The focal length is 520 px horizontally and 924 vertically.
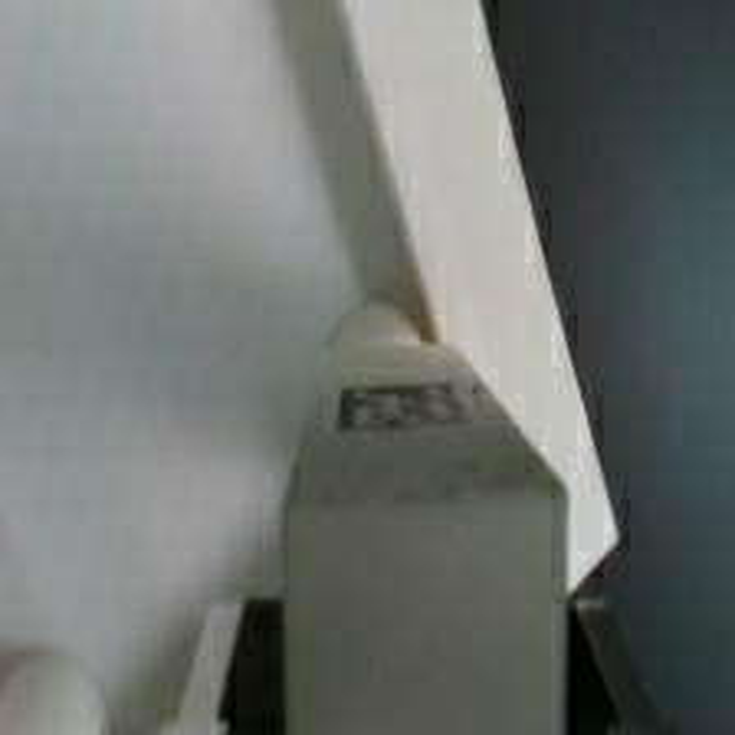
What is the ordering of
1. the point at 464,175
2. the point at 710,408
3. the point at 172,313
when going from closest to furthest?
1. the point at 464,175
2. the point at 172,313
3. the point at 710,408

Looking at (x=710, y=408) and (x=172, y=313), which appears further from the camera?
(x=710, y=408)

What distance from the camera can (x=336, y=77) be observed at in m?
0.140

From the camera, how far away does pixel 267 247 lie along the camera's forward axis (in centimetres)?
14.4

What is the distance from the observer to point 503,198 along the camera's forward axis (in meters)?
0.122

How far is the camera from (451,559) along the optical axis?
0.063m

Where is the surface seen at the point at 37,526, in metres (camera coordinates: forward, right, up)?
(0.149, -0.096, -0.027)

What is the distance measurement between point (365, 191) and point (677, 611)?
0.429 ft

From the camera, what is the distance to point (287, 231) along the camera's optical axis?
0.473 ft

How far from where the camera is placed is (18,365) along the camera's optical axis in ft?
0.468

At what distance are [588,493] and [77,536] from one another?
142mm

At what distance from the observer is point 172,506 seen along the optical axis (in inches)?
5.95

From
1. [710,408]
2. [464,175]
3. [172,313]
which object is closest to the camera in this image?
[464,175]

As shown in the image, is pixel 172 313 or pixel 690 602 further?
pixel 690 602

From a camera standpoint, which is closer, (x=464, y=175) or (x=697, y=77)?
(x=464, y=175)

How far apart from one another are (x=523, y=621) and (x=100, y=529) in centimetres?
13.0

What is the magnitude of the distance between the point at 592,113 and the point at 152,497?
14.2 cm

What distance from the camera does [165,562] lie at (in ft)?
0.503

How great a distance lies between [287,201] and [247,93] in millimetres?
19

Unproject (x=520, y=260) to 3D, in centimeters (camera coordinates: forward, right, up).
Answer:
(12.5, 3.5, 1.4)

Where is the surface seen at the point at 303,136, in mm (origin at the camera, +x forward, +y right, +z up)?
(141, -19, 35)

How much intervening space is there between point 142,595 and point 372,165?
98 millimetres

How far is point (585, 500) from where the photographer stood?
0.135 meters
